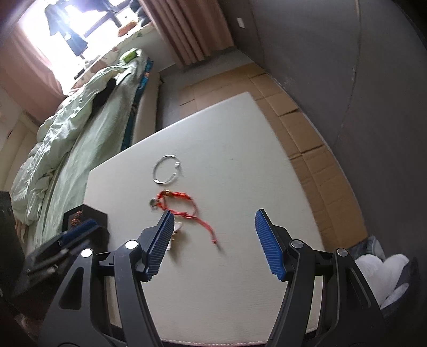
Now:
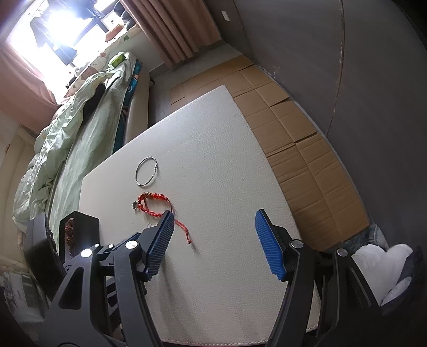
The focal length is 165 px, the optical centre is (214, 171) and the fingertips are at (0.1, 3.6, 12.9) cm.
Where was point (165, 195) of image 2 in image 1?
[188, 194]
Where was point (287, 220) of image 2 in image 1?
[309, 222]
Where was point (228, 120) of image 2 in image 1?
[253, 125]
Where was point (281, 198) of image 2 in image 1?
[305, 202]
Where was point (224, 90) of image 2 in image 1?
[248, 96]
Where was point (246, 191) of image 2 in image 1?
[273, 194]
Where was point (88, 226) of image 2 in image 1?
[95, 221]
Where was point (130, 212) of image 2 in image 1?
[145, 209]
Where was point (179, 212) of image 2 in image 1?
[203, 212]
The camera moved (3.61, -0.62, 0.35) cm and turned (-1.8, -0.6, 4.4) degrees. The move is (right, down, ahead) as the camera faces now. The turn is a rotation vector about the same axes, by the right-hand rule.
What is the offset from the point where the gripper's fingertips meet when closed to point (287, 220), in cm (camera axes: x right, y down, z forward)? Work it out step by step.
In image 1: (309, 222)
Lens distortion: too large to triangulate
Depth by eye ≈ 14.2 cm
Right of the camera ≈ 7.1 cm
Down from the camera ≈ 4.7 cm
Offset = (right, down, depth) - fingertips = (7.1, 4.7, 14.2) - (0.1, 3.6, 12.9) = (7.0, 1.1, 1.3) cm
Between the fingers? no
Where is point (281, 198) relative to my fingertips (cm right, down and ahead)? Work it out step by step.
In image 1: (305, 202)
Lens distortion: too large to triangulate
Depth by eye ≈ 15.4 cm
Right of the camera ≈ 6.8 cm
Down from the camera ≈ 2.8 cm
Offset = (right, down, depth) - fingertips = (6.8, 2.8, 15.4) - (0.1, 3.6, 12.9) = (6.7, -0.8, 2.5) cm
Between the fingers? no
